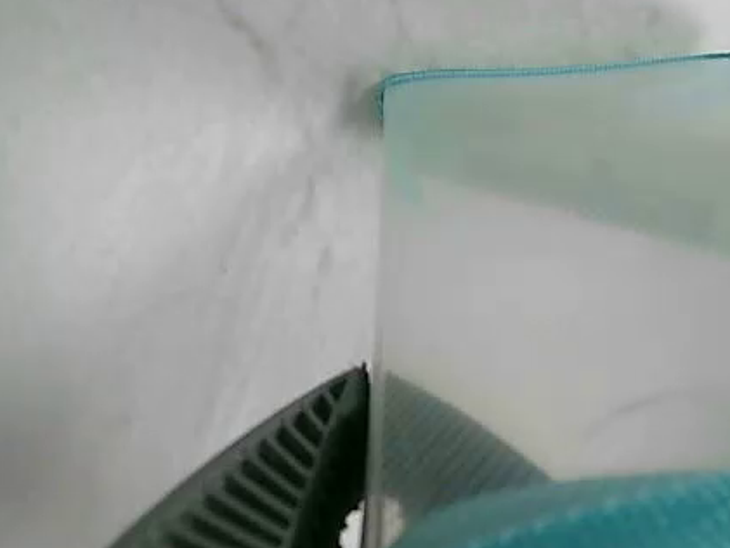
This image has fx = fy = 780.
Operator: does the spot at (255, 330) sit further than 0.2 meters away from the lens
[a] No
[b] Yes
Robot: [b]
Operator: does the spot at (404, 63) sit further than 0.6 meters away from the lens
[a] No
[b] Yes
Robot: [a]
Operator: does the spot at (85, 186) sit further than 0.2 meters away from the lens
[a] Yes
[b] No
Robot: [a]
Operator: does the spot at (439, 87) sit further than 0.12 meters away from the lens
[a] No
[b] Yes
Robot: [b]
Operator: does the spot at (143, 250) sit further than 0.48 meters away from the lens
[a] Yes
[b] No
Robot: [b]
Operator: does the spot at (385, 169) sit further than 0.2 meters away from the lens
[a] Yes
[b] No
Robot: [a]
